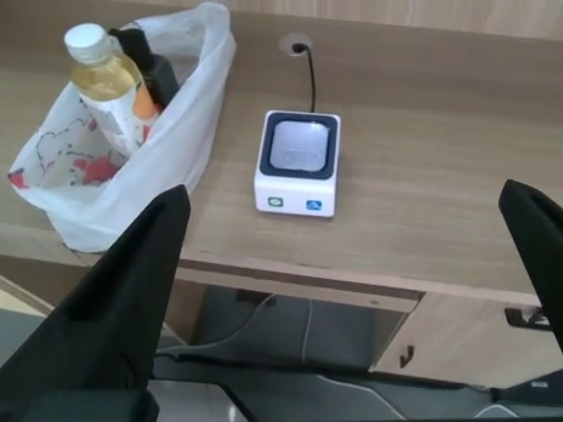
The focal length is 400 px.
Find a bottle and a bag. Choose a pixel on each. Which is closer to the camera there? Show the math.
Bottle: at (107, 78), depth ~ 40.9 cm
Bag: at (68, 175), depth ~ 47.2 cm
Comparison: 40.9 < 47.2
Closer: bottle
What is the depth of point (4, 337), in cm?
111.4
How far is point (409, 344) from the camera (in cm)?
73.2
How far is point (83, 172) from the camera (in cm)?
49.8
